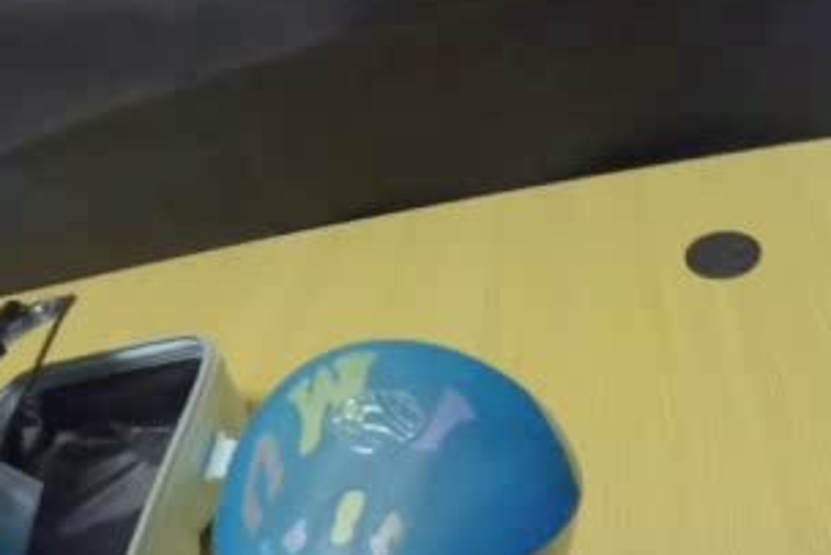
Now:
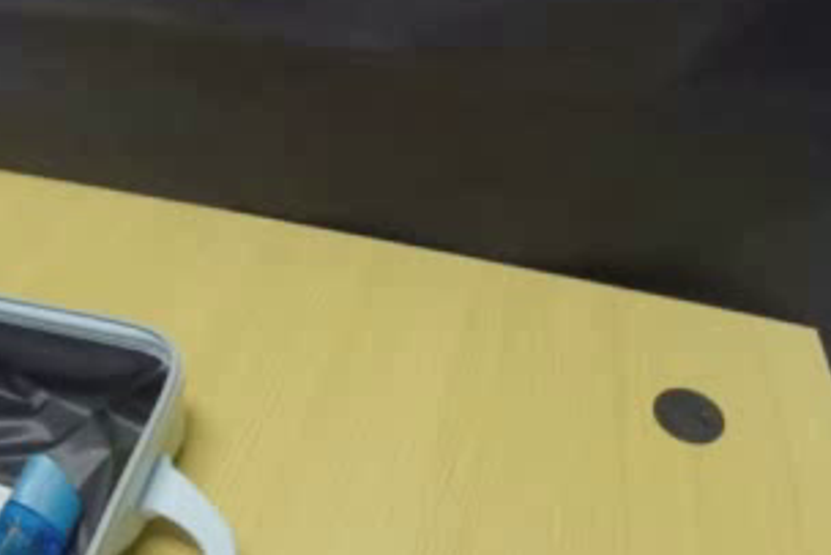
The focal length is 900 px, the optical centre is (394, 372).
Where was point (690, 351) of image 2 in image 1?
[714, 198]
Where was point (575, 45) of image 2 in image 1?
out of view
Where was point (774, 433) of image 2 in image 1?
[817, 243]
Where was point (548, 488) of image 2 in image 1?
[598, 380]
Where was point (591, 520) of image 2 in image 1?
[645, 396]
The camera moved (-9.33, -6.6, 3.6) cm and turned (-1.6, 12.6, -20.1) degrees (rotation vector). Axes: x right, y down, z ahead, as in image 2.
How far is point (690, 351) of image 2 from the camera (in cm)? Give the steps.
Match in image 1: (714, 198)
Lens distortion: too large to triangulate
Depth by eye ~ 64.7 cm
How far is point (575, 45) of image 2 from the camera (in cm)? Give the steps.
Match in image 1: out of view, so can't triangulate
Depth by eye ~ 61.6 cm
